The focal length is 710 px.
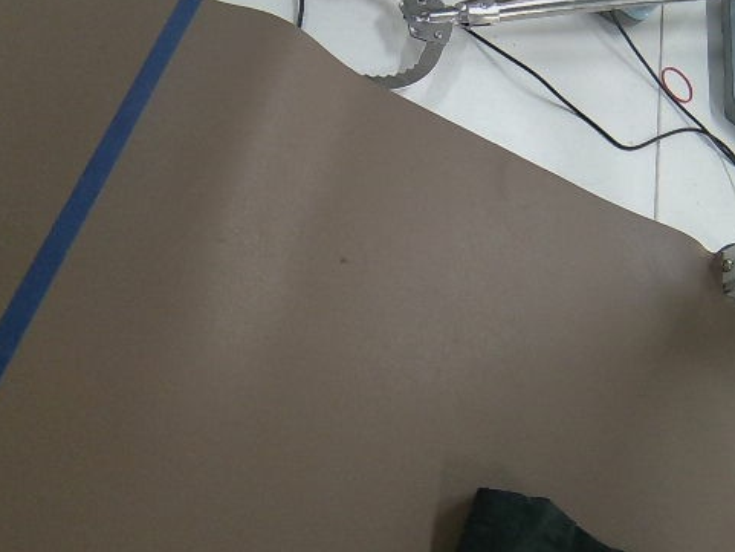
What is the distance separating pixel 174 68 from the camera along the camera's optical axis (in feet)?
1.182

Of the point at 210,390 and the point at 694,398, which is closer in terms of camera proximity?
the point at 210,390

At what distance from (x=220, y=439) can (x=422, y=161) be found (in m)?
0.190

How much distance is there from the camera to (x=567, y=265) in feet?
1.362

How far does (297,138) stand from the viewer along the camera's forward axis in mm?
374

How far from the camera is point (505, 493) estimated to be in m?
0.339

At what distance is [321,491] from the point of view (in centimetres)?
31.0

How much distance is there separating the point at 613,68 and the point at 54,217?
0.556 m

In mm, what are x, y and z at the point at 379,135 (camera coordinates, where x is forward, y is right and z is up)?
(396, 7, 79)

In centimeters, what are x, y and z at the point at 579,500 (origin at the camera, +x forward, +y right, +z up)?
(36.0, 10.8, -11.5)

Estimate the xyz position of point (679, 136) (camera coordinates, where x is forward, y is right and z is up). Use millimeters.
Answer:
(681, 306, 136)

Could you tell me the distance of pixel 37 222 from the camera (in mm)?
306

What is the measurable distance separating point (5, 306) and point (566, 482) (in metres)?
0.271

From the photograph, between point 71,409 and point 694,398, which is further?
point 694,398

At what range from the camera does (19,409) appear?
0.278 m

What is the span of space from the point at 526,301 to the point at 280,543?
0.184 metres

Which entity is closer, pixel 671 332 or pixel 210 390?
pixel 210 390

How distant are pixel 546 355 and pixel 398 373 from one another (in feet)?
0.300

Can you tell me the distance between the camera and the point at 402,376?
0.346 m

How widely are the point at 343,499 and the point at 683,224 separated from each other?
46.4 cm

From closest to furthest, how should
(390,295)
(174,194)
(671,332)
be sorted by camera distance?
(174,194) → (390,295) → (671,332)

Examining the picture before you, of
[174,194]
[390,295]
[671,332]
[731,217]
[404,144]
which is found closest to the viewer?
[174,194]

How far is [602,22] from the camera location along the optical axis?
2.300ft
